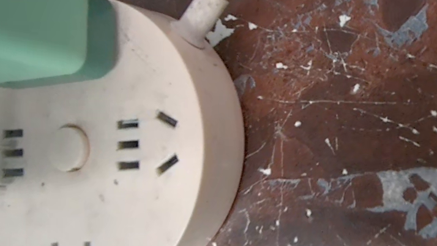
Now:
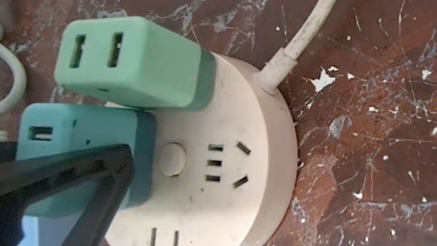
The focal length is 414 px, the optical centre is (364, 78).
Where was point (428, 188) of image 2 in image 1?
[348, 158]
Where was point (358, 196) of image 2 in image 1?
[265, 171]
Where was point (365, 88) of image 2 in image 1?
[270, 40]
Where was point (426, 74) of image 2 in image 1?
[344, 20]
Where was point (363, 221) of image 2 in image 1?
[273, 202]
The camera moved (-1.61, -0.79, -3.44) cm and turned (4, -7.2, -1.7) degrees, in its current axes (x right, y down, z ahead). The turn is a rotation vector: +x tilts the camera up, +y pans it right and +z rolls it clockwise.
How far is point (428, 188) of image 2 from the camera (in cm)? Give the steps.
In image 1: (348, 158)
Lens distortion: small, but non-square pixels can throw off triangulation
Depth by eye ≈ 18.6 cm
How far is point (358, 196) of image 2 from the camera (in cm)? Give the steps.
In image 1: (265, 171)
Lens distortion: small, but non-square pixels can throw off triangulation
Depth by eye ≈ 19.4 cm
